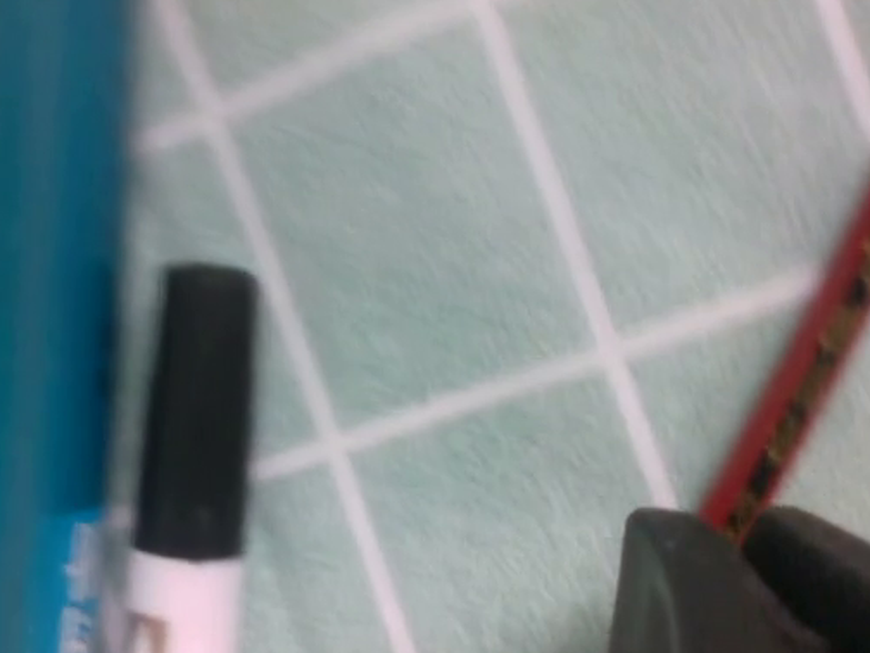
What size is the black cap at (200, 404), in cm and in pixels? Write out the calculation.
Real span: about 3.9 cm
Endpoints: (187, 559), (213, 267)
Span in pixels = sqrt((213 - 187)^2 + (559 - 267)^2) = 293 px
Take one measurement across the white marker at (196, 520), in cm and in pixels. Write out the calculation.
Real span: about 1.4 cm
Endpoints: (138, 516), (243, 524)
Span in pixels = sqrt((243 - 138)^2 + (524 - 516)^2) = 105 px
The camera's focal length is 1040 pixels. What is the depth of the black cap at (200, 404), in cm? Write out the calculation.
Depth = focal length * real span / span in pixels = 1040 * 3.9 / 293 = 13.8 cm
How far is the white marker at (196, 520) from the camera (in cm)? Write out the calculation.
Depth = focal length * real span / span in pixels = 1040 * 1.4 / 105 = 13.9 cm
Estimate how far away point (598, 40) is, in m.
0.138
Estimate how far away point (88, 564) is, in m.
0.140
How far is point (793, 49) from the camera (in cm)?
13.4
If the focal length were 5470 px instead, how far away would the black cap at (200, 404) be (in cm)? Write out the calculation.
Depth = focal length * real span / span in pixels = 5470 * 3.9 / 293 = 72.8 cm
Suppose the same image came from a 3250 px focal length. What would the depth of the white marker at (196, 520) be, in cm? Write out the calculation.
Depth = focal length * real span / span in pixels = 3250 * 1.4 / 105 = 43.3 cm
